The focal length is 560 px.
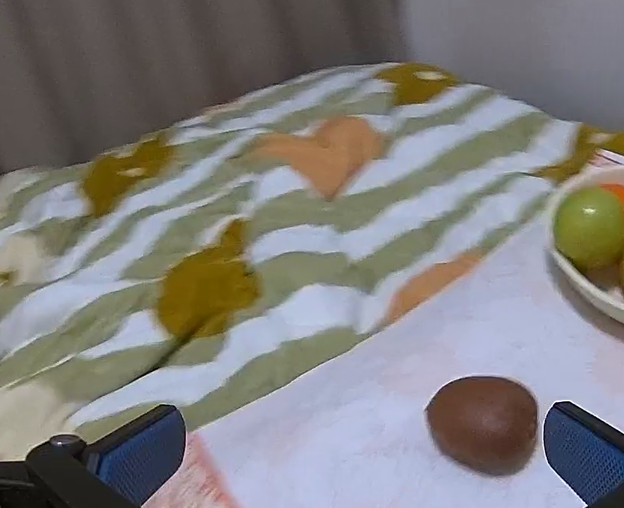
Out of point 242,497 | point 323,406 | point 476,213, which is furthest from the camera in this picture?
point 476,213

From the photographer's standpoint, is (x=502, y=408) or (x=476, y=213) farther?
(x=476, y=213)

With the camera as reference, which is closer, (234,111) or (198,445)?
(198,445)

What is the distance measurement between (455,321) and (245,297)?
0.355 metres

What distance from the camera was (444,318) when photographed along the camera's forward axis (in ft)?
1.295

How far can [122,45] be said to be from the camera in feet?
3.994

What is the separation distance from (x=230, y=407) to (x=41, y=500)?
505 millimetres

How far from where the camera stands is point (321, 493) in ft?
0.973

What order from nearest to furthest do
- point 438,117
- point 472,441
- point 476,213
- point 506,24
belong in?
point 472,441 < point 476,213 < point 438,117 < point 506,24

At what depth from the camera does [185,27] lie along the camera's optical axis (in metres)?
1.252

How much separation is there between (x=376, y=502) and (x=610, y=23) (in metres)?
0.986

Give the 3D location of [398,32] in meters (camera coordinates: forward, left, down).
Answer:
(1.431, -0.224, -0.602)

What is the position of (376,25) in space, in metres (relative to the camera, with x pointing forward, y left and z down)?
(1.436, -0.165, -0.622)

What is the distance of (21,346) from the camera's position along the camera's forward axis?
738 millimetres

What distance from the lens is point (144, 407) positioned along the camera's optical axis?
61.3 cm

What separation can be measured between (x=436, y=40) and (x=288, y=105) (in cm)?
45.0

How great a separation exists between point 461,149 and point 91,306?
2.078 feet

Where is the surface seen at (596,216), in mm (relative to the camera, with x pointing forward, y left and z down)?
(340, -188, -27)

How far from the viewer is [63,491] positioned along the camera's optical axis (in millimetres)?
80

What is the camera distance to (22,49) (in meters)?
1.071

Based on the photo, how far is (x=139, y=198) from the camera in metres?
0.995

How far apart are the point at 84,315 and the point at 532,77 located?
1.016 metres
